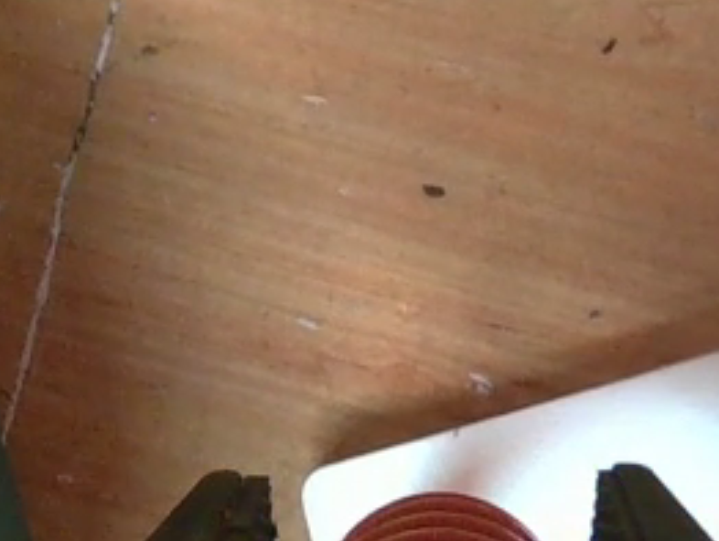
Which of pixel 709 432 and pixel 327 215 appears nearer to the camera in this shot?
pixel 709 432

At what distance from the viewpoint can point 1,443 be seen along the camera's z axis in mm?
215

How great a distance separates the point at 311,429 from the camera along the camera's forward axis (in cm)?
22.0

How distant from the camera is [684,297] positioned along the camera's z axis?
22.4 cm

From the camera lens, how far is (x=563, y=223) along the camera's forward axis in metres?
0.227

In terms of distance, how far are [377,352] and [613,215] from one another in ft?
0.192

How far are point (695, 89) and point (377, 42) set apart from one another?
7.2cm

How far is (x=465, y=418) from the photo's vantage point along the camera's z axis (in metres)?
0.220

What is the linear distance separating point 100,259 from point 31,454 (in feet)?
0.133

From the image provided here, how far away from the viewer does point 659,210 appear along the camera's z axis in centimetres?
22.8

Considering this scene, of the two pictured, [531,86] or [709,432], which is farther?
[531,86]

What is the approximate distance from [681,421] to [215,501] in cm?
13.9

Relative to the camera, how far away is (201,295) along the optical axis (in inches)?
8.85

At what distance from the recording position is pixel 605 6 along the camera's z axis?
0.776 ft

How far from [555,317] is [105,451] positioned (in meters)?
0.095

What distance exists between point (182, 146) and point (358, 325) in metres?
0.054

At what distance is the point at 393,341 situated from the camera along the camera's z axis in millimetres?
223

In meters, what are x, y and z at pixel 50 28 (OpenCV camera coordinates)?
(-0.068, -0.054, 0.236)

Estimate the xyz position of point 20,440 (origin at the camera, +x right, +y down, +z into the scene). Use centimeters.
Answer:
(-6.7, 3.3, 22.0)

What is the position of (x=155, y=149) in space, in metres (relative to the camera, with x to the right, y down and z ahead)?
(-0.044, -0.026, 0.231)
